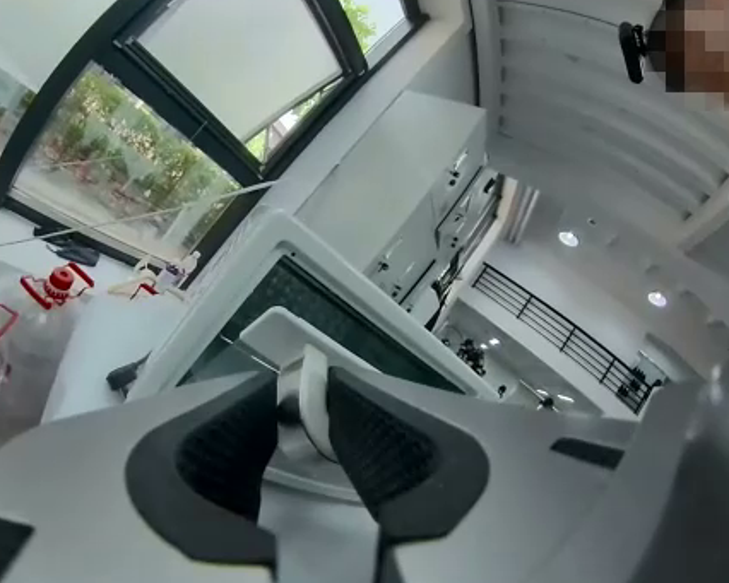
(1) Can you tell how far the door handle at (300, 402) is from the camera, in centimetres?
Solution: 10.6
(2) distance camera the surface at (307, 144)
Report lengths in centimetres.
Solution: 114.4
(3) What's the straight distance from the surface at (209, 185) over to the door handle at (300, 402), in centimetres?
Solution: 130.6
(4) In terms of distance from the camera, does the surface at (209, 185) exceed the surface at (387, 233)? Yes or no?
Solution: Yes.
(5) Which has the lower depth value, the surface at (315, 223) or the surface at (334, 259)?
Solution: surface at (334, 259)
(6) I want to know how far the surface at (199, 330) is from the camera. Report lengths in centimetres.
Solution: 18.5
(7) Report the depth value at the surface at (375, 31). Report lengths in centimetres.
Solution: 110.5
